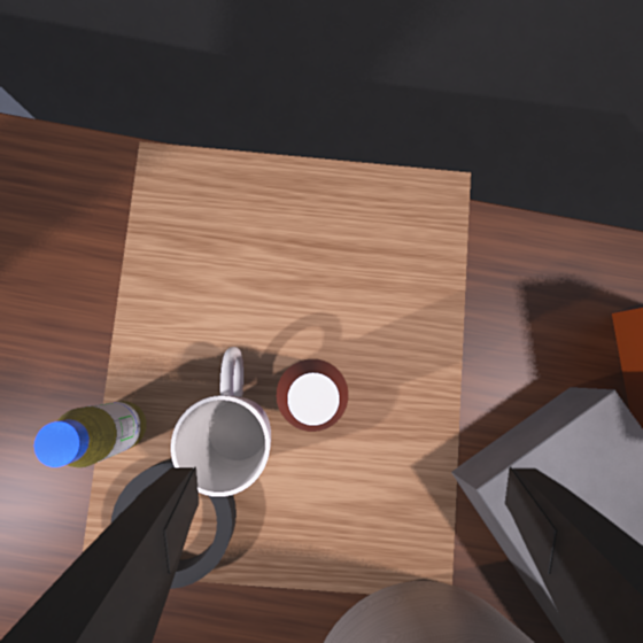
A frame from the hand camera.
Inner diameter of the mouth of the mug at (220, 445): 66mm
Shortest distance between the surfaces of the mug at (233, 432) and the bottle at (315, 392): 16mm
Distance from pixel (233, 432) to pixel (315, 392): 170mm
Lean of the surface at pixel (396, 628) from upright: 7 deg
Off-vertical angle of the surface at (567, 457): 90 deg
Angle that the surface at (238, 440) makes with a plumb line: 90 deg
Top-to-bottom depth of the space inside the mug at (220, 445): 82mm
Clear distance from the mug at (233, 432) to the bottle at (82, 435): 49mm
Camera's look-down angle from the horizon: 83 deg
